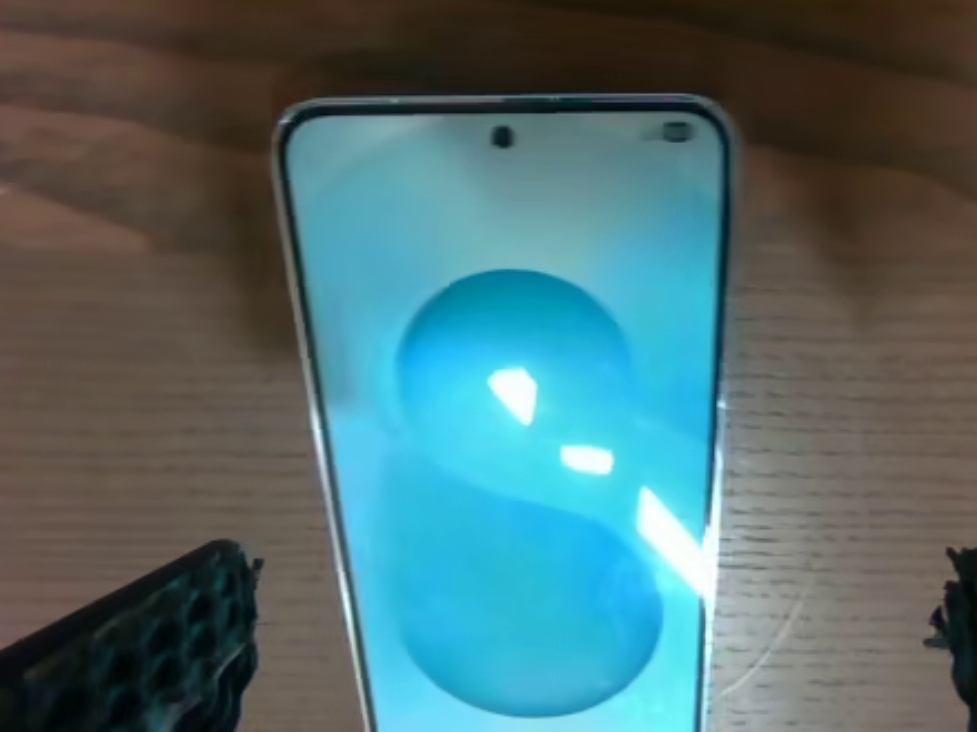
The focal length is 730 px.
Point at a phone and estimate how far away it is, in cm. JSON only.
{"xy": [506, 223], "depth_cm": 11.1}
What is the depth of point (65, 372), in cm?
12.5
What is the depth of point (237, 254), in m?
0.120
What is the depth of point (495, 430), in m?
0.123
